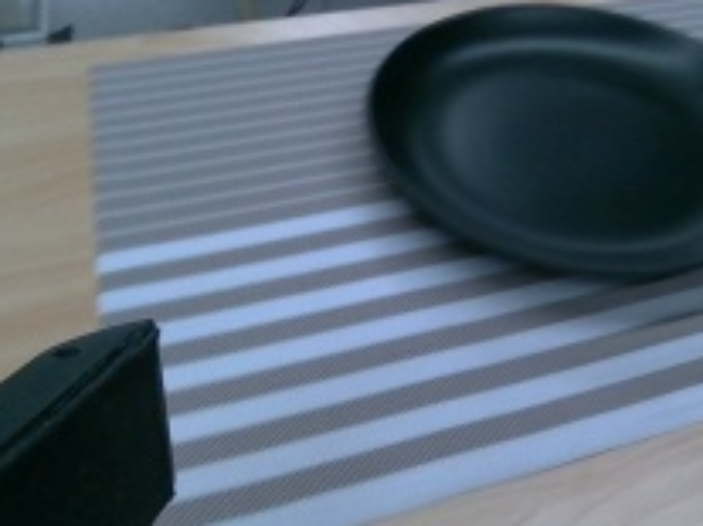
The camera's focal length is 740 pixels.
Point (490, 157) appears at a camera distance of 364 mm.
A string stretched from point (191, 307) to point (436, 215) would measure 109 mm.
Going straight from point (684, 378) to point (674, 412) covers 18 mm.
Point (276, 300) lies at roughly 316 mm from the camera.
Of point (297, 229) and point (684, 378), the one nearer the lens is point (684, 378).
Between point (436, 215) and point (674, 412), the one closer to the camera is point (674, 412).
